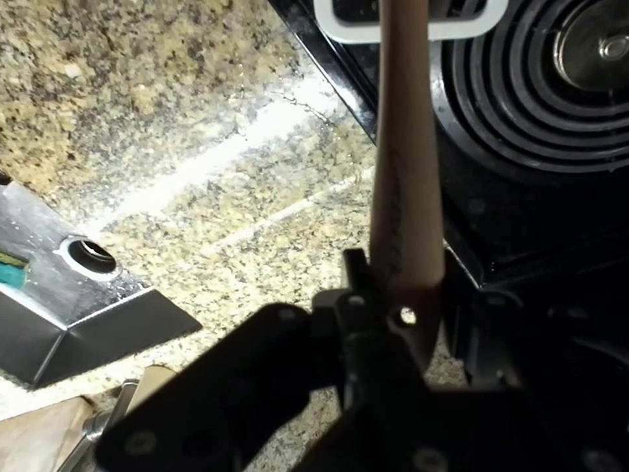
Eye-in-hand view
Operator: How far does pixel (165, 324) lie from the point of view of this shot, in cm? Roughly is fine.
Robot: about 79 cm
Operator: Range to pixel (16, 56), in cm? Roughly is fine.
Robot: about 43 cm
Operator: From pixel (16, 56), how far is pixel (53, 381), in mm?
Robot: about 709 mm
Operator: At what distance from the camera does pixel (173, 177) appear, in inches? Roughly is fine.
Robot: about 20 in
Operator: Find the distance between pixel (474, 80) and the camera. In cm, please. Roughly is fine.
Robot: about 32 cm
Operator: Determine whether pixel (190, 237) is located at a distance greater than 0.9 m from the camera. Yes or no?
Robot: no
